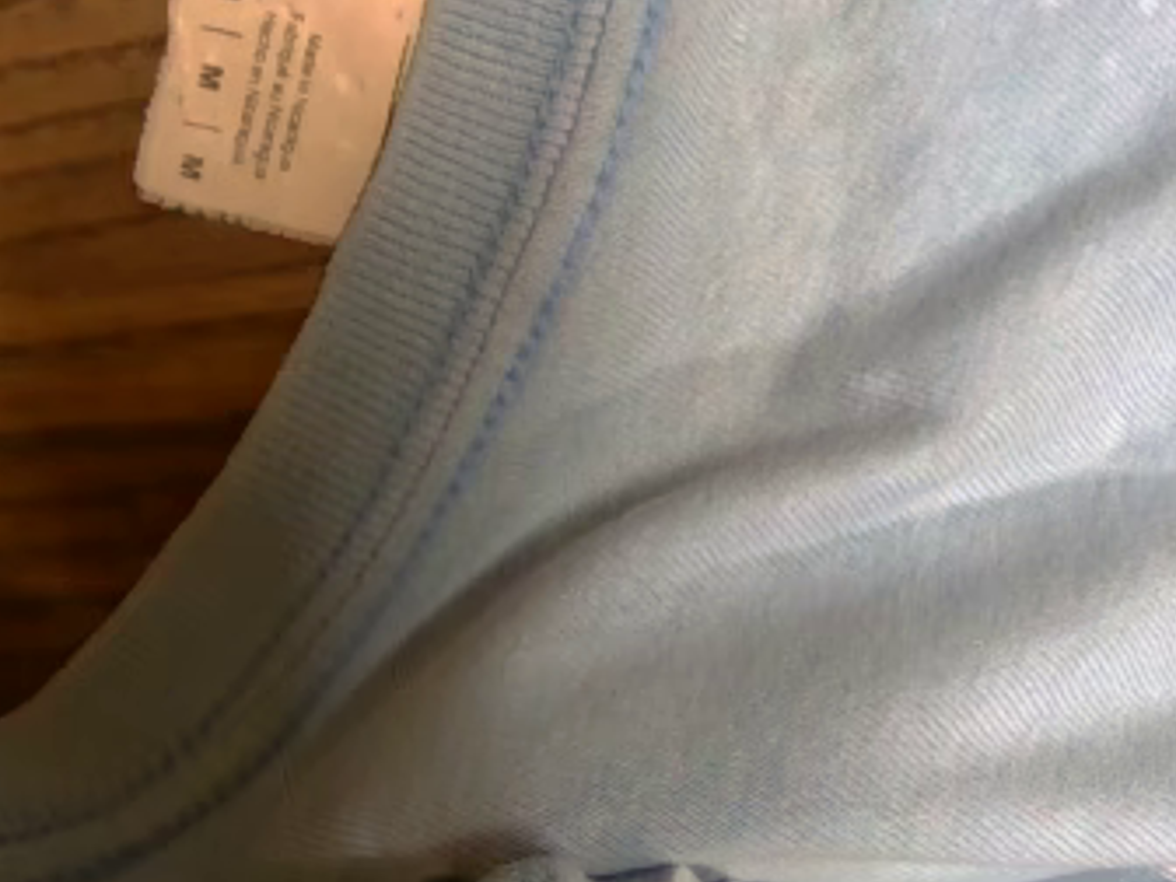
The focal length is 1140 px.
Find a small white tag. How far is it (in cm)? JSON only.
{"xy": [288, 22], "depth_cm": 11.1}
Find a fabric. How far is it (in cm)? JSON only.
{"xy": [897, 540], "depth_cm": 12.6}
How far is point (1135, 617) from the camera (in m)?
0.127
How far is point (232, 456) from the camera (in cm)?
11.7
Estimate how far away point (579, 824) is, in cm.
12.0
